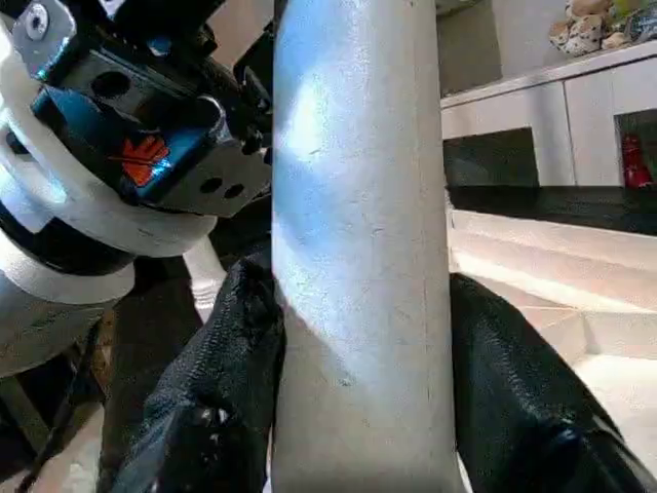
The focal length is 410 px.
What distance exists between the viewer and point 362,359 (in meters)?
0.080

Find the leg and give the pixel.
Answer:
(359,258)
